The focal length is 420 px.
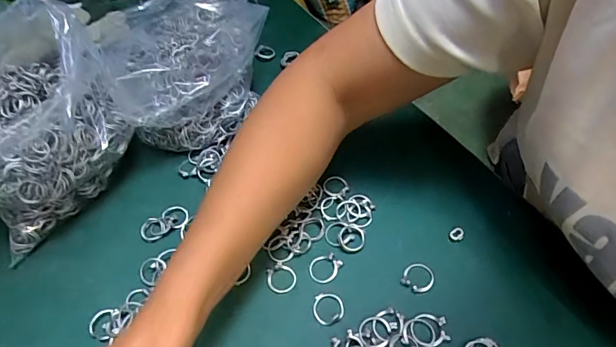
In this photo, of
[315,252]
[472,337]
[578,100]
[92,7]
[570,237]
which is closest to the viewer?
[578,100]

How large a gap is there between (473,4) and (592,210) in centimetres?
13.5

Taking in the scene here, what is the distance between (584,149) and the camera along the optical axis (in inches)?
9.10

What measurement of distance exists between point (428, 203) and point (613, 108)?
158mm

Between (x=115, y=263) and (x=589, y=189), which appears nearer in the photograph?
(x=589, y=189)

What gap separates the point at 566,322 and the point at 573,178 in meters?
0.11

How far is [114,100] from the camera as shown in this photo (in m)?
0.38

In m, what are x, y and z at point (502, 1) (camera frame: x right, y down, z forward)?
(0.112, -0.099, 0.243)

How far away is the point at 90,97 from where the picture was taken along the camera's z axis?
0.36m

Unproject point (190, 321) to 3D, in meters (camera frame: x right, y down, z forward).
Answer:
(-0.063, 0.080, 0.227)

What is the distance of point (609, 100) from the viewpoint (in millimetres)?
216

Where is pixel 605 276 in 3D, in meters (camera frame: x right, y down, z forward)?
(0.171, 0.060, 0.244)

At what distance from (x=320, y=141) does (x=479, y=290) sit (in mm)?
156

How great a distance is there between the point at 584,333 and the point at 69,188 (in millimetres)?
393

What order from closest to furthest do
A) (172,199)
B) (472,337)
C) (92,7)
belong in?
(472,337) → (172,199) → (92,7)

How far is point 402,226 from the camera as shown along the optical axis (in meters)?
0.34

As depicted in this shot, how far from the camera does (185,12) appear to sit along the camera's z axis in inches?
20.05

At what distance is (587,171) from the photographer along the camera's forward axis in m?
0.23

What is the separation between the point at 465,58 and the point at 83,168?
0.30m

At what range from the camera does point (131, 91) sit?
38.6cm

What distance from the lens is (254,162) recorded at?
0.26 metres

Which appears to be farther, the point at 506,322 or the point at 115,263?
the point at 115,263

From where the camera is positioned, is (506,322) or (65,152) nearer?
(506,322)
